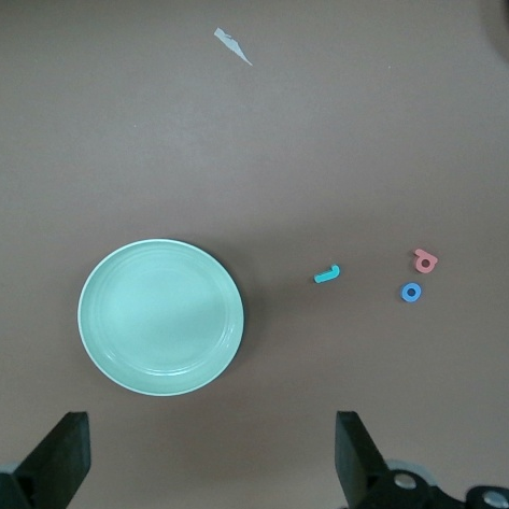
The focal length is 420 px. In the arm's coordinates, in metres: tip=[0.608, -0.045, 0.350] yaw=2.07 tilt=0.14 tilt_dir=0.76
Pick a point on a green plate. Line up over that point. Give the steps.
Green plate: at (161, 316)
Spot straight below the gripper: (220, 249)
Gap right in the image ≈ -0.075 m
Gap up in the image ≈ -0.082 m
Image right, in the arm's axes = (cos(yaw), sin(yaw)) = (cos(2.07), sin(2.07)) = (-0.479, 0.878)
Image up, in the arm's axes = (-sin(yaw), cos(yaw)) = (-0.878, -0.479)
Move = gap right × image right + gap up × image up = -0.075 × (-0.479, 0.878) + (-0.082) × (-0.878, -0.479) = (0.108, -0.027) m
New position = tip + move = (0.608, -0.045) + (0.108, -0.027) = (0.716, -0.072) m
Distance to move = √(0.108² + (-0.027)²) = 0.111 m
Already lined up (within 0.02 m)? 0.111 ≥ 0.02, so no
